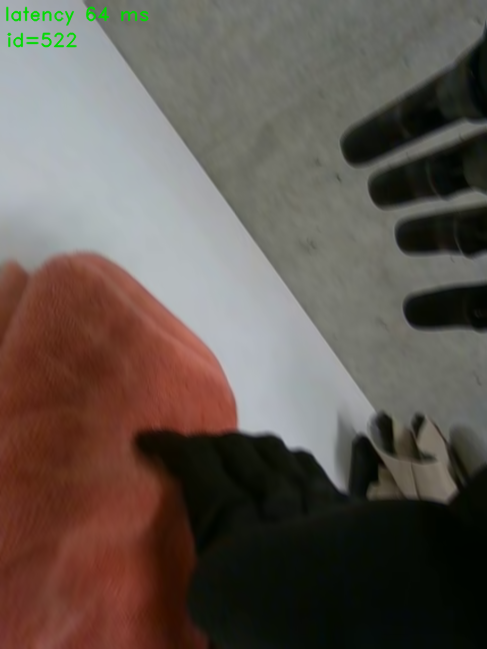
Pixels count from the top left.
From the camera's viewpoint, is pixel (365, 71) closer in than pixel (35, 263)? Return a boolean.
false

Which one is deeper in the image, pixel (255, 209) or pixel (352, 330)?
pixel (352, 330)

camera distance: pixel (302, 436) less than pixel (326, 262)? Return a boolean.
true

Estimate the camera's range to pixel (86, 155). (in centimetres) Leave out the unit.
39.8

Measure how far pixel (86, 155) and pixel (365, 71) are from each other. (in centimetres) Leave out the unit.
41.4

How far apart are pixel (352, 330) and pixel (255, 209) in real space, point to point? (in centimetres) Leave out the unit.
29.4

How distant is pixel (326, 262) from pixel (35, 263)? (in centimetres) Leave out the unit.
55.4

